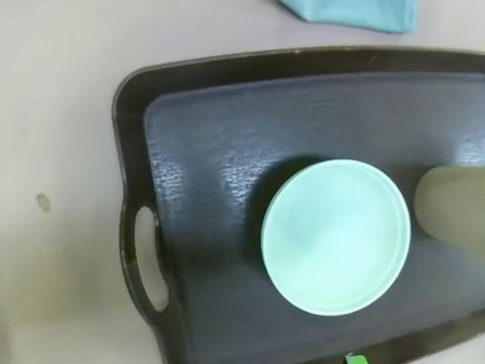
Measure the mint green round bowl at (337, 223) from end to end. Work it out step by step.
Actual size ≈ 12.5 cm
Edges: (335, 161), (335, 315)
Apparent size = 315 - 161 = 154 px
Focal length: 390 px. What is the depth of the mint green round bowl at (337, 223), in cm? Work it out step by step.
Depth = focal length × actual size / apparent size = 390 × 12.5 / 154 = 31.7 cm
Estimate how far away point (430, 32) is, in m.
0.313
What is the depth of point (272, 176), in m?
0.312
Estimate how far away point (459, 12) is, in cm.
31.4
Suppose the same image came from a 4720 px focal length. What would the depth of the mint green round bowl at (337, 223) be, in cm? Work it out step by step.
Depth = focal length × actual size / apparent size = 4720 × 12.5 / 154 = 383.1 cm
